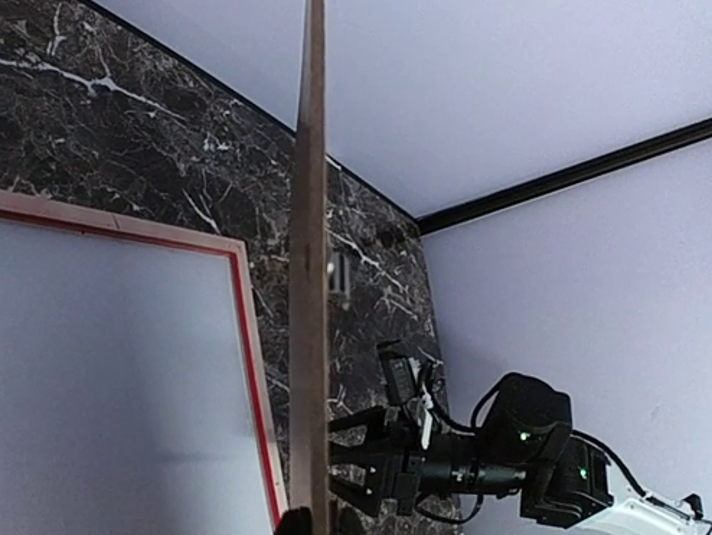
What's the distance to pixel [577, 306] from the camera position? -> About 0.921 metres
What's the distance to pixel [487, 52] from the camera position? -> About 0.622 metres
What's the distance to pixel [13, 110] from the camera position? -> About 0.311 metres
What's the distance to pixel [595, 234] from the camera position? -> About 0.934 metres
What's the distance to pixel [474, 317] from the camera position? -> About 1.022 metres
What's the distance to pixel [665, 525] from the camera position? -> About 0.392 metres
